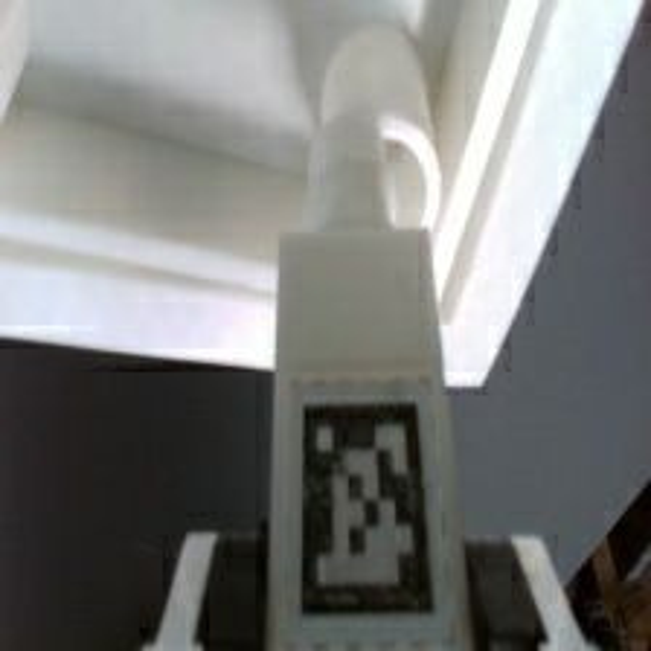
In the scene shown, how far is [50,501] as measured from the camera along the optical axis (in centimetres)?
23.9

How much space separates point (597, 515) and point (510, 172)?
213mm

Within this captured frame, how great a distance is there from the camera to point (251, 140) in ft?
0.476

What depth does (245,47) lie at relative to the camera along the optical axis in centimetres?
13.2

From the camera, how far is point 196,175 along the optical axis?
142 mm

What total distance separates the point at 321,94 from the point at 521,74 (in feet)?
0.186

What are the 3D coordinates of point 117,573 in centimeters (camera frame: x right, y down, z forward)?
(-12.9, 8.7, 28.0)

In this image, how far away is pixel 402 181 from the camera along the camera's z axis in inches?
5.40

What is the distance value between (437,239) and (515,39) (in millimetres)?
38

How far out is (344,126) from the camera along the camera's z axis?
0.320 feet

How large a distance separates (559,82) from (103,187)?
124mm

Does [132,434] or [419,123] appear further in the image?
[132,434]

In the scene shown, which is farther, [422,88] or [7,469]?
[7,469]

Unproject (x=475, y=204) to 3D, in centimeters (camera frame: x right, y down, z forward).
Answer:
(4.0, -1.8, 12.7)

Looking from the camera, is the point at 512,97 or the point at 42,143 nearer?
the point at 512,97

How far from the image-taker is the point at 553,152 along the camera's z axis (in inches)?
4.72

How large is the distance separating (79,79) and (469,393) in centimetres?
17.1

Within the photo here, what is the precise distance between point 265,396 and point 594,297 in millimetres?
143

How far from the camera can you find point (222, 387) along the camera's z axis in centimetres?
20.5

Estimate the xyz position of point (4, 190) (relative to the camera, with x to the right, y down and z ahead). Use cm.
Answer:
(-8.9, -2.0, 12.5)

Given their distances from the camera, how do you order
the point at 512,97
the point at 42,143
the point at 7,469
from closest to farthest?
the point at 512,97 < the point at 42,143 < the point at 7,469

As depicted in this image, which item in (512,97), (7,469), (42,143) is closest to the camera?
(512,97)

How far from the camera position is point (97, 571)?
0.906ft
